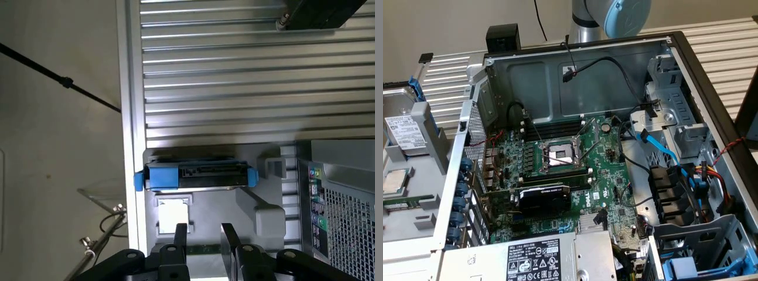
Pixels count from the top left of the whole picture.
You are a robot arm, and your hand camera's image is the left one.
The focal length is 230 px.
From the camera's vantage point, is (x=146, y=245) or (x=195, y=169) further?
(x=146, y=245)

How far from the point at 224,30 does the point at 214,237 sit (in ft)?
1.073

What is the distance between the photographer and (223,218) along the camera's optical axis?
0.359 metres

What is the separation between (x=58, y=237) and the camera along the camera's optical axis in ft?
3.930

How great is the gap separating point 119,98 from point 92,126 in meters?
0.203

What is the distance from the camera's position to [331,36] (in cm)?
36.6

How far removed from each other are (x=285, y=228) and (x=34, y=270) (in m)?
1.456

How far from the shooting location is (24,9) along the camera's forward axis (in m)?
1.208

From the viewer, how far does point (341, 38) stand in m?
0.366

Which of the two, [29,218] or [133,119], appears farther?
[29,218]

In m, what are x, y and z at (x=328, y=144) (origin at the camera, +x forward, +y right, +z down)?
(0.274, 0.169, 0.002)

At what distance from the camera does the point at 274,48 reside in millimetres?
365

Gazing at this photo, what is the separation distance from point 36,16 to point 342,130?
4.896 ft

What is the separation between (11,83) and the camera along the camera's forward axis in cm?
121.2

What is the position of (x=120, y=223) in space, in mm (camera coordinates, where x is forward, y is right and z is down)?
(770, -223, 269)

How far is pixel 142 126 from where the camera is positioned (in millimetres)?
364

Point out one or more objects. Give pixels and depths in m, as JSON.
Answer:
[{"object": "grey holder tray", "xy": [257, 217], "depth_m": 0.224}, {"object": "open computer case", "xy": [346, 222], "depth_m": 0.268}, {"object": "small bright square chip", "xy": [172, 215], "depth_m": 0.346}, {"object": "disk", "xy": [196, 175], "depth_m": 0.211}]
